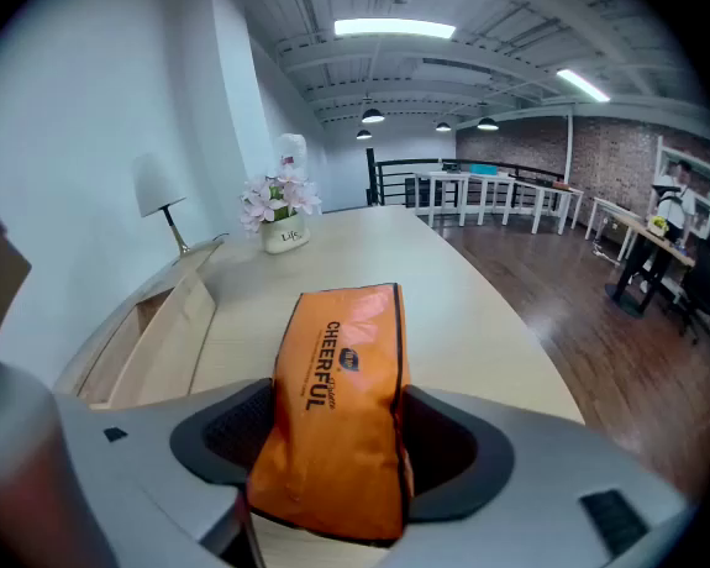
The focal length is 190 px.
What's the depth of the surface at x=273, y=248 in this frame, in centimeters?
About 42.0 centimeters.
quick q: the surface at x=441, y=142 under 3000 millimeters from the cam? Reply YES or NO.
NO
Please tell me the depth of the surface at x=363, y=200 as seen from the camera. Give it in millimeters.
Roughly 4904 millimeters.
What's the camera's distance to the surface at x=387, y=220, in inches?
The camera is 21.1 inches from the surface at x=387, y=220.
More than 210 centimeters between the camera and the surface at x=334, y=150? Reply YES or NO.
YES
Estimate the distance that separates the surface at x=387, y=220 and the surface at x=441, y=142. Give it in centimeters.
Estimated: 565.9 centimeters.
